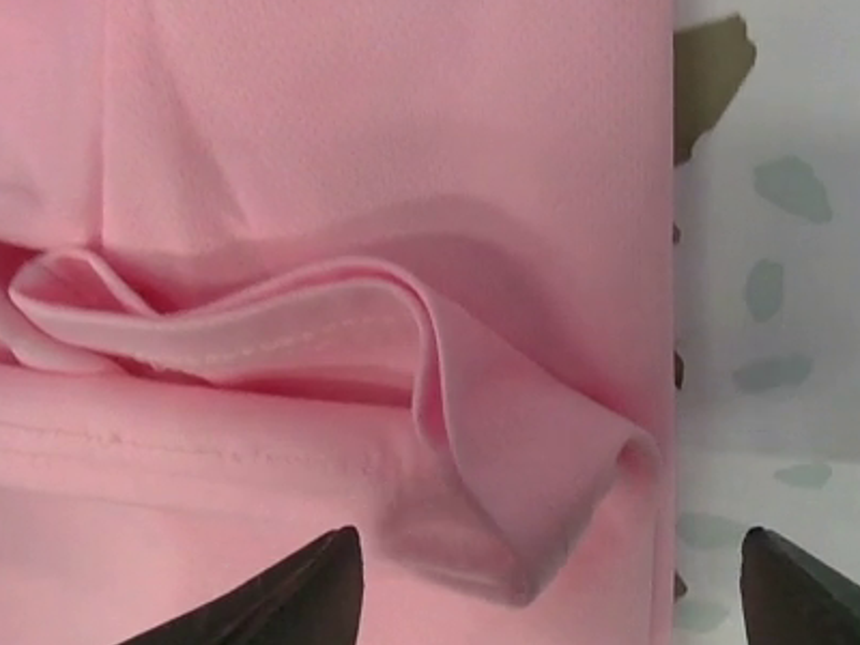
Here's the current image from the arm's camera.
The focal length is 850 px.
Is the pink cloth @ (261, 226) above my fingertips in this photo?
yes

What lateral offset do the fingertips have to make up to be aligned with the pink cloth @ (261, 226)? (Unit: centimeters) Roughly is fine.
left by 5

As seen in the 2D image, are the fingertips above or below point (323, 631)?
above

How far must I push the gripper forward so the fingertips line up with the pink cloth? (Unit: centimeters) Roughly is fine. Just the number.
5

